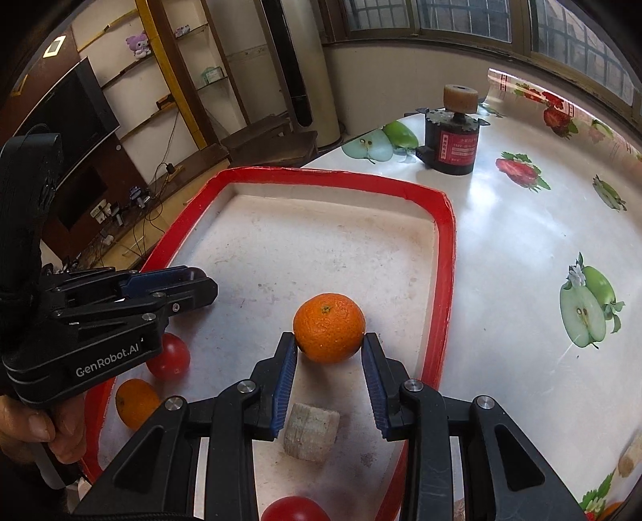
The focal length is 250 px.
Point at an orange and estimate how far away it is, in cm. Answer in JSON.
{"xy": [328, 324], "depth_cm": 11.0}
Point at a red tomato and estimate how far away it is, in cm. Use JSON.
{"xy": [170, 364], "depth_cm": 11.9}
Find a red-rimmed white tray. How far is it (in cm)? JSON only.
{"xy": [279, 237], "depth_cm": 18.6}
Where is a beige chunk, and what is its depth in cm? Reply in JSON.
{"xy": [311, 429], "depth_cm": 9.5}
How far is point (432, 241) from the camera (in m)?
0.167
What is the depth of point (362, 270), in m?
0.162
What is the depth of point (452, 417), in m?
0.063
